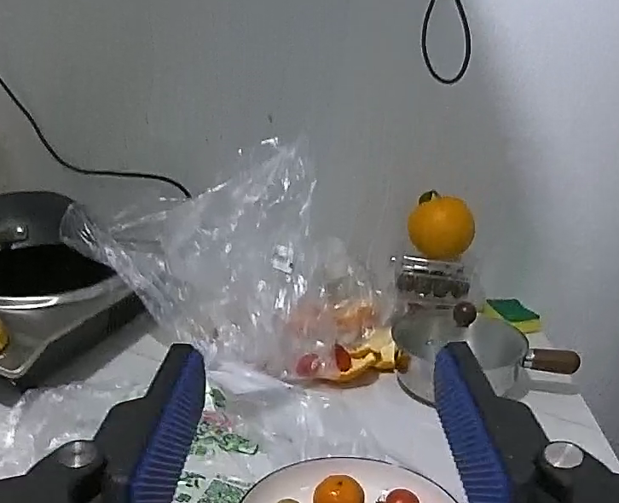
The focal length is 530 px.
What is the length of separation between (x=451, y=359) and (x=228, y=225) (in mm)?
499

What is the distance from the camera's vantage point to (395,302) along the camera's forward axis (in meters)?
0.729

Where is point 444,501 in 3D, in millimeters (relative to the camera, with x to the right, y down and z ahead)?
(107, 203, 380)

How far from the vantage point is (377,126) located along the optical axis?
0.822m

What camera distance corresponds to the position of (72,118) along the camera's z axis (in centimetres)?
90.2

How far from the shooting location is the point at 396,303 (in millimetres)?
725

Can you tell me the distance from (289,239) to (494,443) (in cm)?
55.2

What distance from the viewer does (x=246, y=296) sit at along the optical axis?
0.608 meters

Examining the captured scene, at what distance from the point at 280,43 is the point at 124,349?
533mm

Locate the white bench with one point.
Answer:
(540, 424)

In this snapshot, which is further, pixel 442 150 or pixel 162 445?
pixel 442 150

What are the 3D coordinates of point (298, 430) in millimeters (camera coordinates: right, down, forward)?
(-11, 178, 501)

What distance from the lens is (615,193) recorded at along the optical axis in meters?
0.780

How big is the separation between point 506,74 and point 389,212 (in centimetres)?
29.9

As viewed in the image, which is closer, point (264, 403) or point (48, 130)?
point (264, 403)

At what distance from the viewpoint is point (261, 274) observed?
2.024 feet

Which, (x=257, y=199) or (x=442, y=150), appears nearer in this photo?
(x=257, y=199)

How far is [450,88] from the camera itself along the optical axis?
2.585ft
